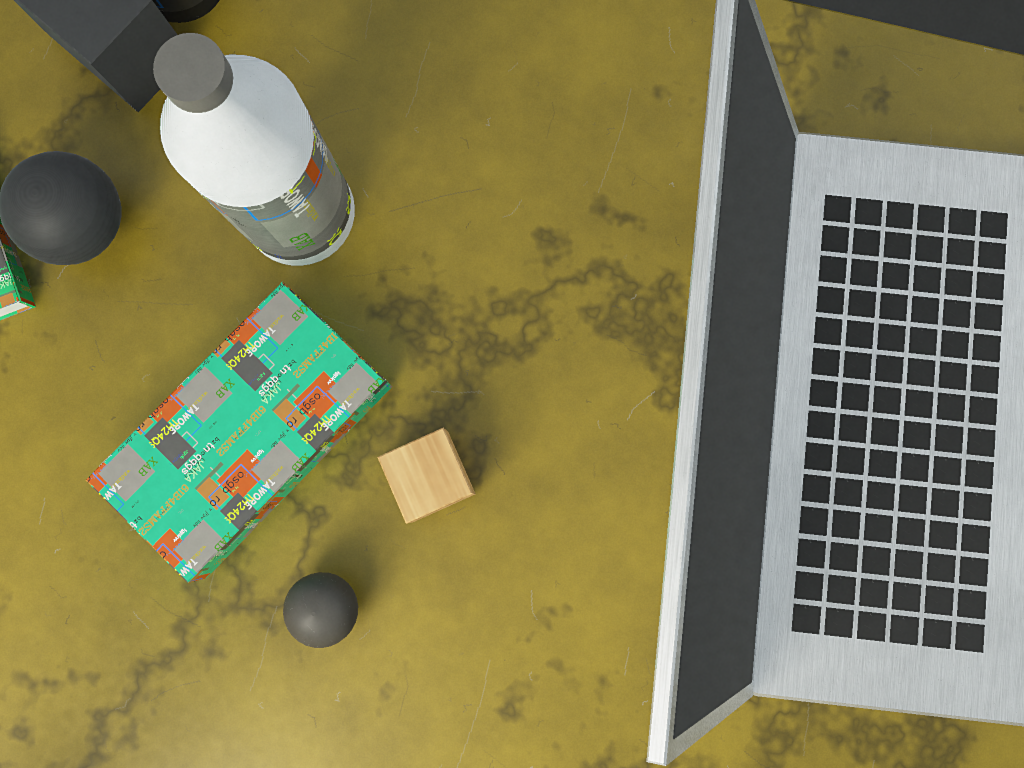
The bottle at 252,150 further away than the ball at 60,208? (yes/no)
No.
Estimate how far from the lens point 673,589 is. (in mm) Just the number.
413
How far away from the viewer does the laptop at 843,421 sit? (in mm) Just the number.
612
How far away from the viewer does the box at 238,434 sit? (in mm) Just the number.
591
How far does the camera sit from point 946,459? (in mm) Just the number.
609
